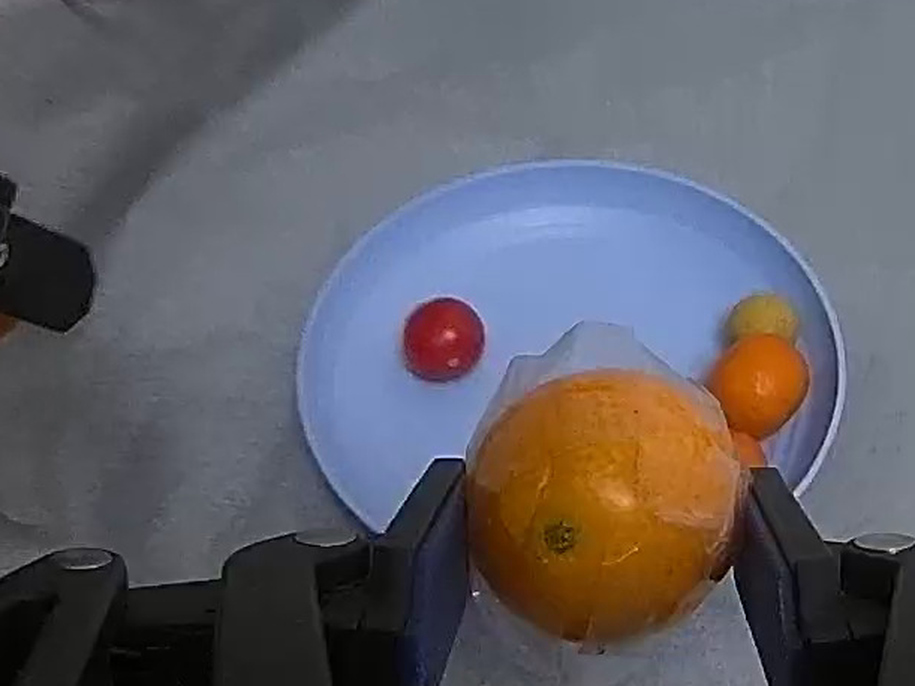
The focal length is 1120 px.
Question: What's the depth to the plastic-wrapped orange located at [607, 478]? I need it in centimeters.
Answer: 12.4 centimeters

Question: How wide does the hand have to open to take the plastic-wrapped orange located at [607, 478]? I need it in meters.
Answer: 0.031 meters

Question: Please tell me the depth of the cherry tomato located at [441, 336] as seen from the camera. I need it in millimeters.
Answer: 410 millimeters

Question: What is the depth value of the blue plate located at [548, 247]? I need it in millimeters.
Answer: 461 millimeters

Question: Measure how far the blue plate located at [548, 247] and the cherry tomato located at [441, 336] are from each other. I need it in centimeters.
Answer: 7.1 centimeters

